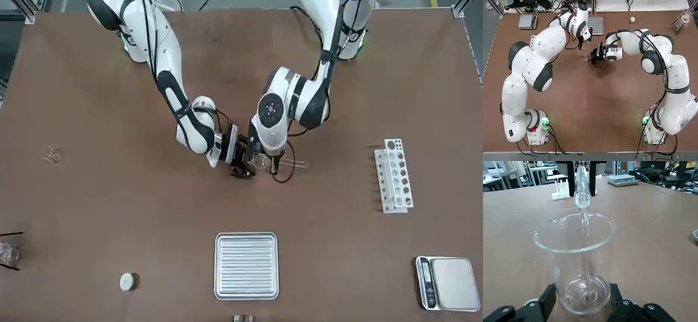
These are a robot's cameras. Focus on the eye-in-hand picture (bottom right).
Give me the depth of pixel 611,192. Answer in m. 0.647
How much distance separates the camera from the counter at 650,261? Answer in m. 0.215
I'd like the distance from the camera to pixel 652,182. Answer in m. 0.770
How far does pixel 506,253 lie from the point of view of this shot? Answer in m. 0.270
